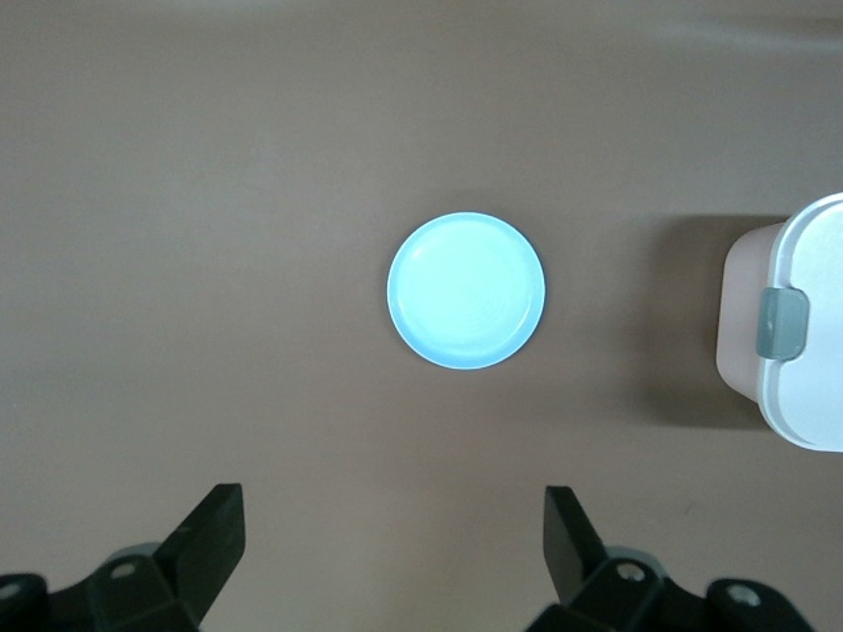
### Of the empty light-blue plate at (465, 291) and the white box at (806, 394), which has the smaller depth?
The white box

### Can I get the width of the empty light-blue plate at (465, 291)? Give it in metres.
0.187 m

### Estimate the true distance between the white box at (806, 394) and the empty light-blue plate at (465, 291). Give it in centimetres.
35.2 cm

